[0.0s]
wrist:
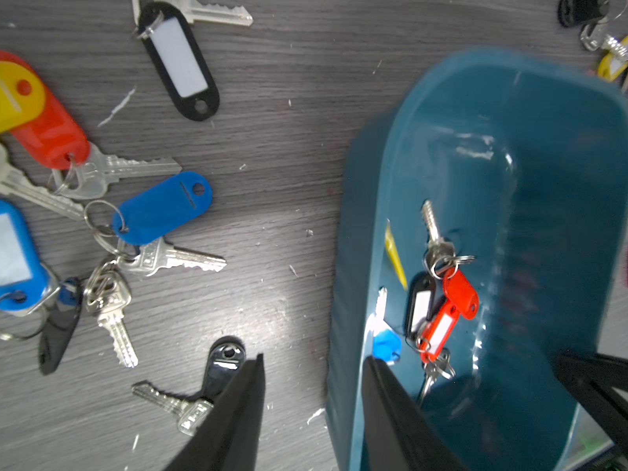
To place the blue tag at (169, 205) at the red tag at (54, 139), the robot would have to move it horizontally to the left in the image.
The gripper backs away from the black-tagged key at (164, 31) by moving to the right.
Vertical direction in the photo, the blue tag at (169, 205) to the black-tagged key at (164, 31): up.
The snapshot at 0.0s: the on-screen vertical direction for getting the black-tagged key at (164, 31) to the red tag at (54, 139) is down
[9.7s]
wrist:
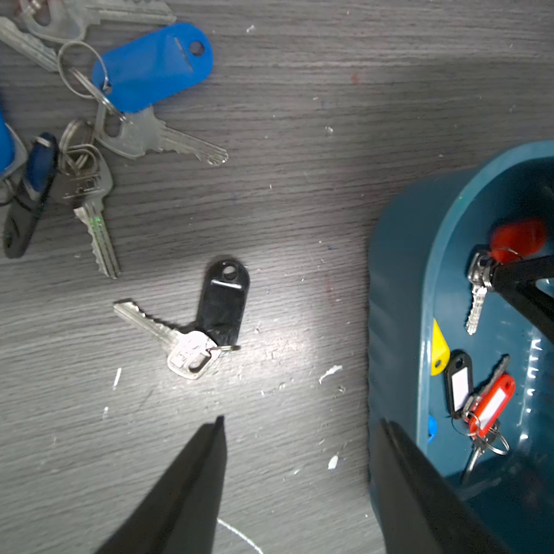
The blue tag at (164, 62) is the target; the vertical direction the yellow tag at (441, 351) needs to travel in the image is up.
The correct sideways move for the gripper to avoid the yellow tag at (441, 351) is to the left.
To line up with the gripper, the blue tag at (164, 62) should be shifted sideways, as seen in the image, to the right.
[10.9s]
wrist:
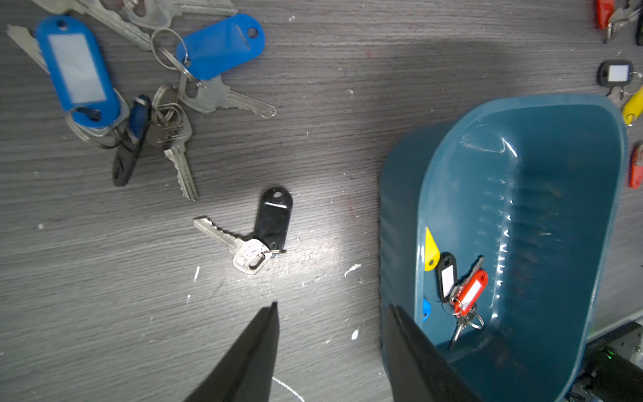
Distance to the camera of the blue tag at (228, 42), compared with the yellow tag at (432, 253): closer.
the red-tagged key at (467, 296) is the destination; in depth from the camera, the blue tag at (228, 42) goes farther
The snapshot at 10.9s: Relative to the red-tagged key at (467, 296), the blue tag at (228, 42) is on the left in the image.
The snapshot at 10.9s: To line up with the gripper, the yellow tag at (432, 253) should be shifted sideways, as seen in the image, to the left.
